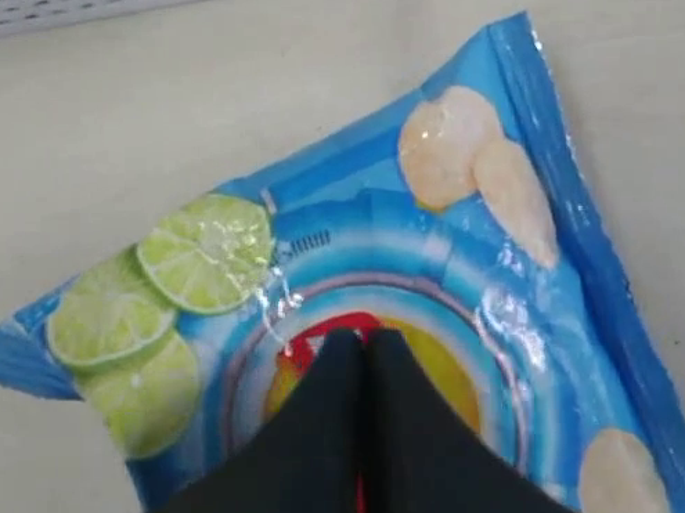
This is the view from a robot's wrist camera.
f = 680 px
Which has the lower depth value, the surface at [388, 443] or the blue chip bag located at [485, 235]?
surface at [388, 443]
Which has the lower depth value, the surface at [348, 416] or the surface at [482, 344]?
surface at [348, 416]
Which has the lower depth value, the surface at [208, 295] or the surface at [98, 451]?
surface at [208, 295]
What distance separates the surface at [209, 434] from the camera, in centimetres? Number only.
13.2
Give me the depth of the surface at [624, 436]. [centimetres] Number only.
14.0
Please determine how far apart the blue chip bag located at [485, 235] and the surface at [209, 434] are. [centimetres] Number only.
6.7
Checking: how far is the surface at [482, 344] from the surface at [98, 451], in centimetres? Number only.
11.5
